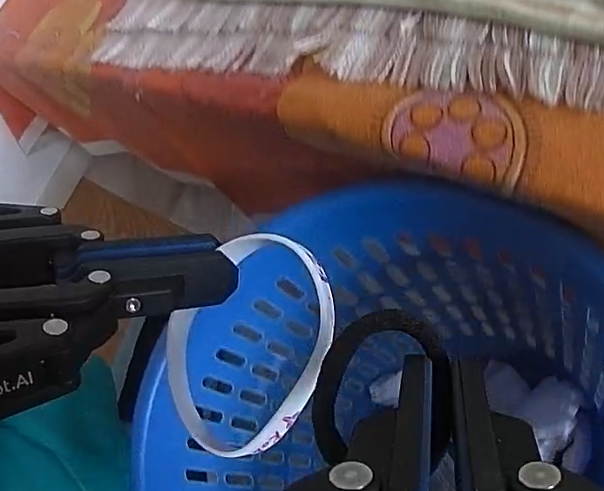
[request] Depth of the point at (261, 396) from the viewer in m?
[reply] 0.325 m
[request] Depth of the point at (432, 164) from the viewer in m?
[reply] 0.179 m
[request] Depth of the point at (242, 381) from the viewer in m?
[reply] 0.309 m
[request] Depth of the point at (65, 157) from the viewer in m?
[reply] 0.874 m
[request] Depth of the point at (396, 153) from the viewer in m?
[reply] 0.187 m
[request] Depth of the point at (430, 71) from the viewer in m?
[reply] 0.189 m
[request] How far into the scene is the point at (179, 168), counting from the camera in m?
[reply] 0.452 m
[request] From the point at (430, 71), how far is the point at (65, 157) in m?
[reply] 0.834 m
